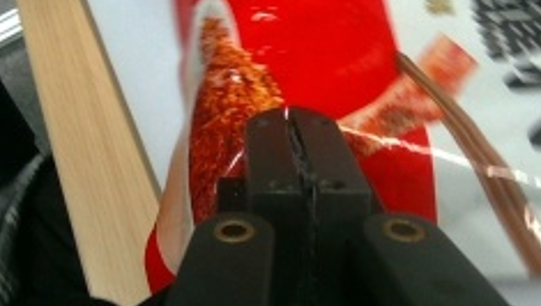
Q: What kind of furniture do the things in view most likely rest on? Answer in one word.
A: Table
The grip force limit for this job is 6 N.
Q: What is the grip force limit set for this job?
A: 6 N
Q: Would you say point 63,272 or the red seasoning packet at 399,42 is farther from the camera?
A: point 63,272
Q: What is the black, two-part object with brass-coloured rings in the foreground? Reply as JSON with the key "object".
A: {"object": "gripper"}
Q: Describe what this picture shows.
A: A black two-jawed gripper is closed in front of a shiny red package printed with pictures of reddish-orange food, with a pale wooden strip at the left.
